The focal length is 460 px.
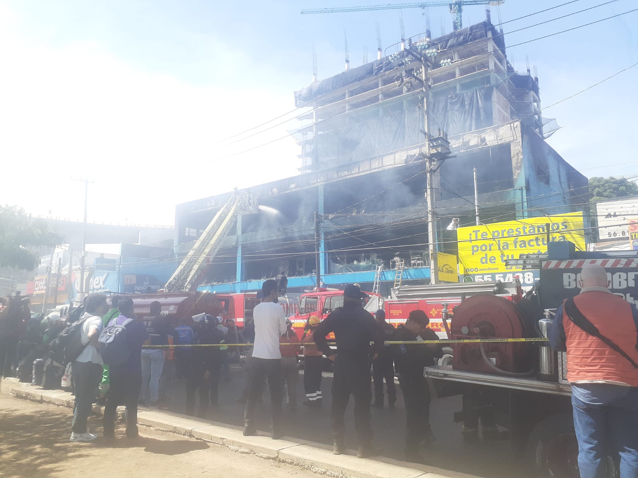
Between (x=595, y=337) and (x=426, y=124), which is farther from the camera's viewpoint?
(x=426, y=124)

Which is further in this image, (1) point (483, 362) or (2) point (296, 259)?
(2) point (296, 259)

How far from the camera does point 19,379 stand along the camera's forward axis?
10.6m

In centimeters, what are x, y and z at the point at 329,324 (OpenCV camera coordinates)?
(12, 96, 515)

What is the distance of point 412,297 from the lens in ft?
41.8

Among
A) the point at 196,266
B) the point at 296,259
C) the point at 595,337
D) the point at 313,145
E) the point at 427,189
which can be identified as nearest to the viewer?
the point at 595,337

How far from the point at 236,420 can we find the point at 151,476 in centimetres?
306

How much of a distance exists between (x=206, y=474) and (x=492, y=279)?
17.4m

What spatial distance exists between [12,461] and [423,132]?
54.9 ft

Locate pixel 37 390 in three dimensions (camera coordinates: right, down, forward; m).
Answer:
(-5.59, 3.02, 9.09)

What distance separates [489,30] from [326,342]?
50186mm

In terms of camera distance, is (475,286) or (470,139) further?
(470,139)

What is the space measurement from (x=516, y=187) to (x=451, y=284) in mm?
20072

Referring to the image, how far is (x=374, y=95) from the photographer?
50.5 metres

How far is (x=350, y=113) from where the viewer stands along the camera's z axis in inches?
2018

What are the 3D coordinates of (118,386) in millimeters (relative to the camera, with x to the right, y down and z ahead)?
(-2552, 1878, 5824)

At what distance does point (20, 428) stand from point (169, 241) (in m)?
62.6

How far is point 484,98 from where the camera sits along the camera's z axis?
41156 millimetres

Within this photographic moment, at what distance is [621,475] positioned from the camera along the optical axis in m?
3.18

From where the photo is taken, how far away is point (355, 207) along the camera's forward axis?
3891 cm

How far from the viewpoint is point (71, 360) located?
5938 millimetres

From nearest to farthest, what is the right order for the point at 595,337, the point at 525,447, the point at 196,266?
the point at 595,337
the point at 525,447
the point at 196,266

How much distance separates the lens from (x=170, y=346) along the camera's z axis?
8.15m
